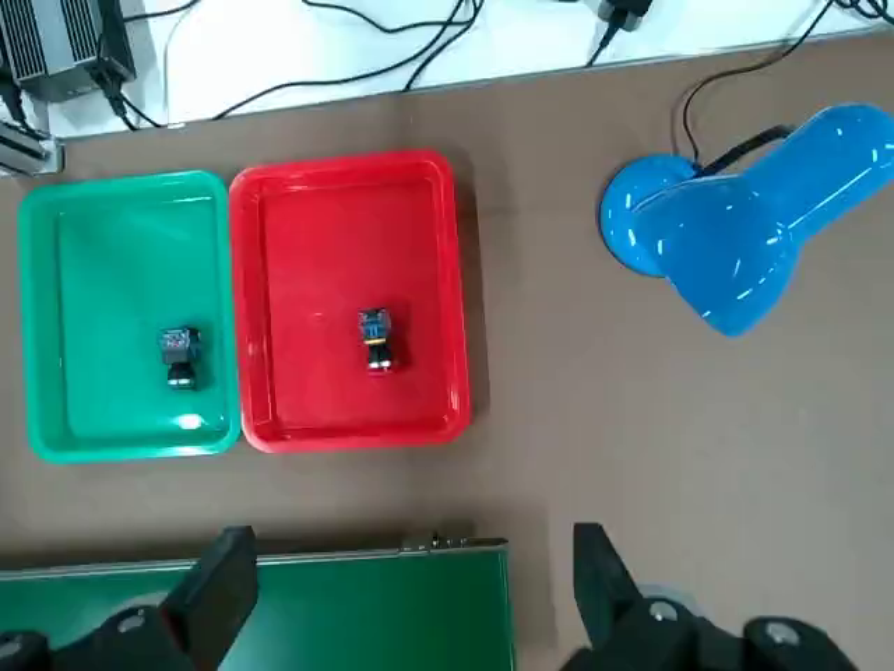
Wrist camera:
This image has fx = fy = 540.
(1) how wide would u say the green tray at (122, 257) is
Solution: 25.8 centimetres
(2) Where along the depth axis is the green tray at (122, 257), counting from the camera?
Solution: 66.5 centimetres
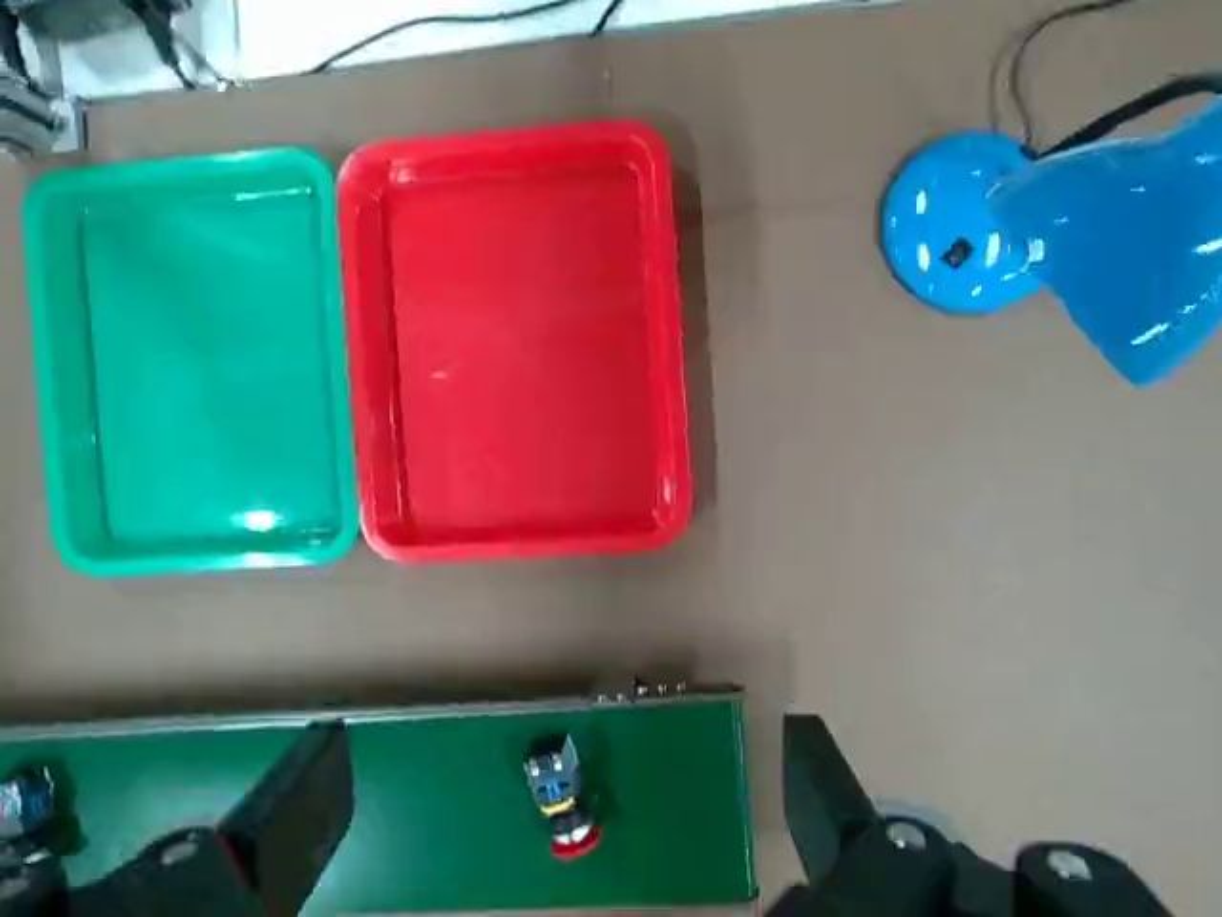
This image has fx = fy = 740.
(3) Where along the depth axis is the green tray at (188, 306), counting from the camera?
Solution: 62.0 centimetres
